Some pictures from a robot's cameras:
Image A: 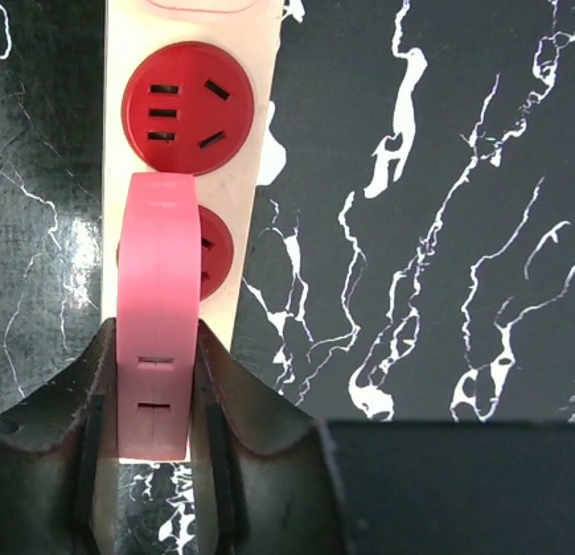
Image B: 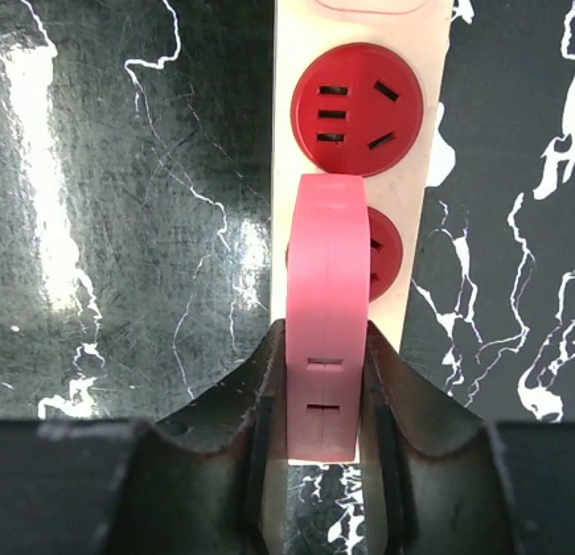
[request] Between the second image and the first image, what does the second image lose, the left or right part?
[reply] Right
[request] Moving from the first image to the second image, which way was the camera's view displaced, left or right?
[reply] Left
